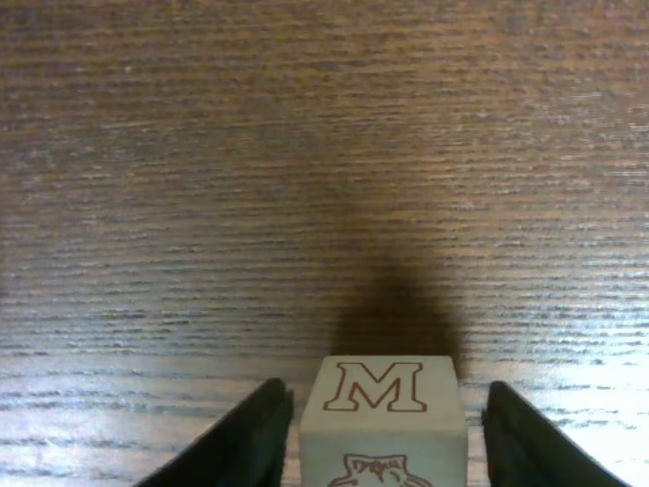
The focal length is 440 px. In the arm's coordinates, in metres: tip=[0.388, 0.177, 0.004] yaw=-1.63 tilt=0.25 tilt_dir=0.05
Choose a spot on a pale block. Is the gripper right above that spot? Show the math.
Pale block: pixel (383, 421)
Where the gripper would land: (383, 402)
Offset right in the picture: about 0.001 m
Offset up in the picture: about 0.007 m (measured parallel to the ground, though from here the point appears below the landing spot)
Picture right, in the arm's axes = (cos(yaw), sin(yaw)) = (cos(-1.63), sin(-1.63)) = (-0.059, -0.998)
Picture up, in the arm's axes = (-sin(yaw), cos(yaw)) = (0.998, -0.059)
Move = offset right * picture right + offset up * picture up = 0.001 * (-0.059, -0.998) + 0.007 * (0.998, -0.059) = (0.007, -0.001) m
Goal = tip + move = (0.388, 0.177) + (0.007, -0.001) = (0.395, 0.176) m
Length of the move = sqrt(0.007^2 + (-0.001)^2) = 0.007 m
Lined up (within 0.02 m)? 0.007 < 0.02, so yes
